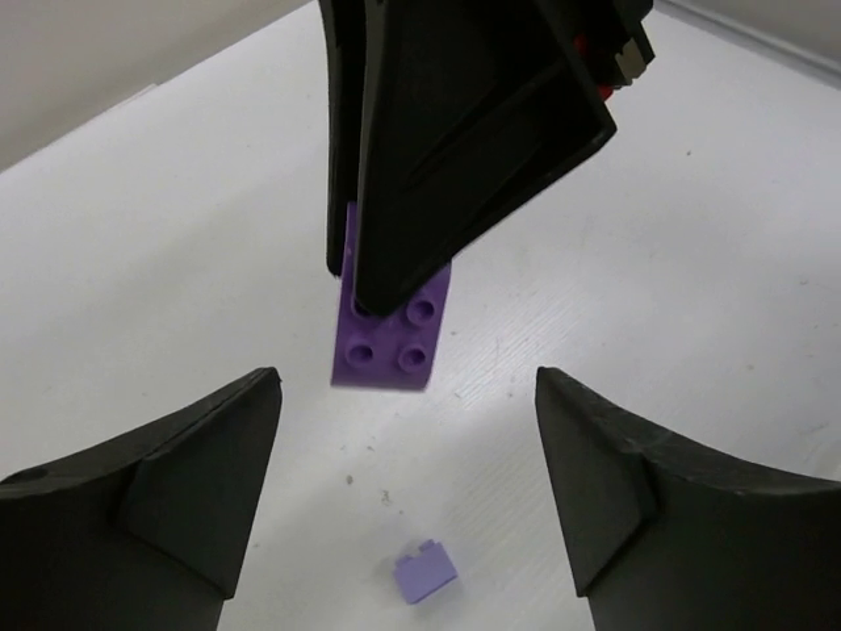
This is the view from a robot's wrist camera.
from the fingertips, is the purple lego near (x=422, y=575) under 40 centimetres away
yep
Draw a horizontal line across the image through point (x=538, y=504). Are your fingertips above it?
yep
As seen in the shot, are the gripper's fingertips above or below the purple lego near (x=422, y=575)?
above
